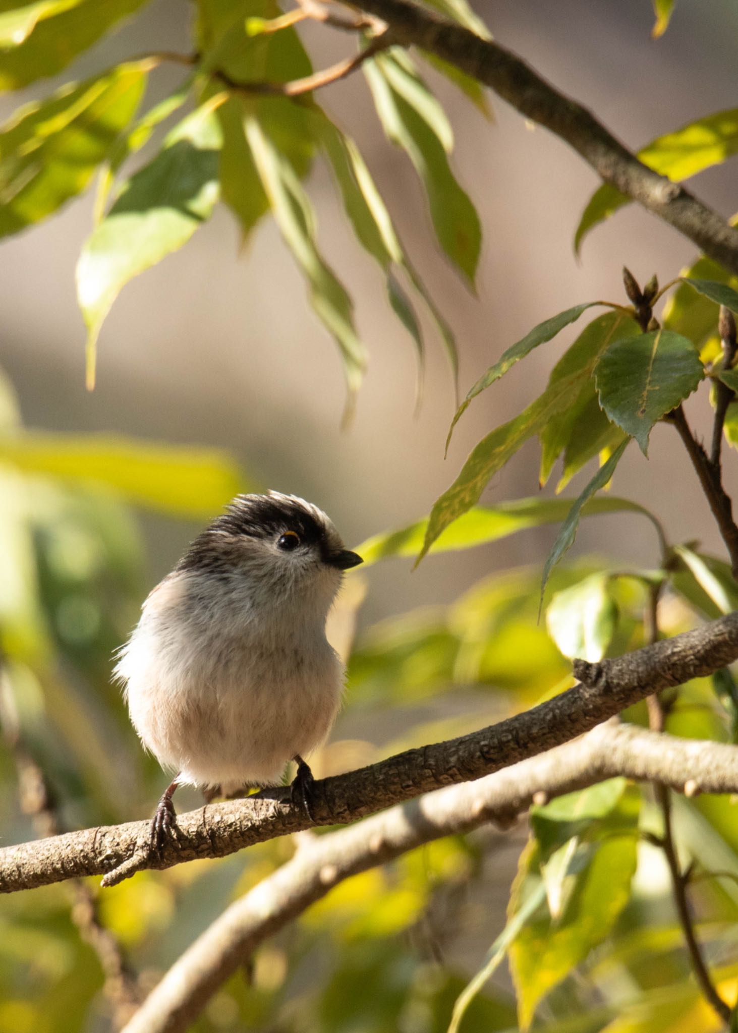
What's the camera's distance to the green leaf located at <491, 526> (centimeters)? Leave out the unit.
28.1
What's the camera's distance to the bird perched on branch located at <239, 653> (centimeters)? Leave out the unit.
30.1
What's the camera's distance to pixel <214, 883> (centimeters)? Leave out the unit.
37.0
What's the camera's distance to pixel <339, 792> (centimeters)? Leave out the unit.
24.5
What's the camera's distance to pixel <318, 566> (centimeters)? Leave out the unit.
32.5
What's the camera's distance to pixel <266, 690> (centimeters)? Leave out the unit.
29.8
